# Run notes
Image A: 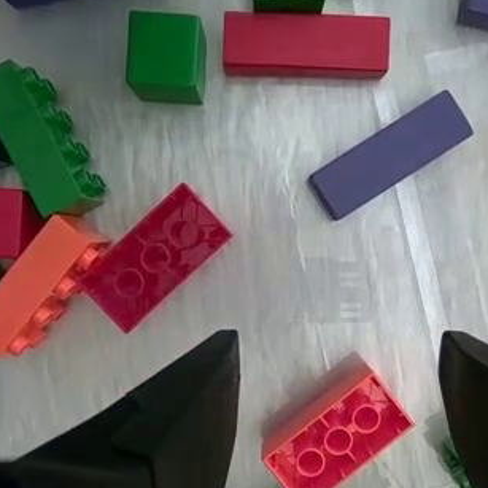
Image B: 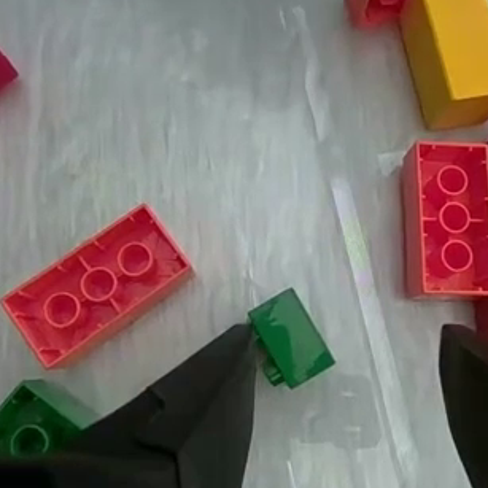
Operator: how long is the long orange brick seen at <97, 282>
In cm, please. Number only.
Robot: 6
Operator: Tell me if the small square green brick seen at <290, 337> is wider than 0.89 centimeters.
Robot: Yes
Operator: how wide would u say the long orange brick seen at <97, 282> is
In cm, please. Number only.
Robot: 3
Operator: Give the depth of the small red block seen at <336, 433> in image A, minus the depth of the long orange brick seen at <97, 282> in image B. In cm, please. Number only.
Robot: 4
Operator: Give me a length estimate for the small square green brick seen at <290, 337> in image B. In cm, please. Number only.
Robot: 3
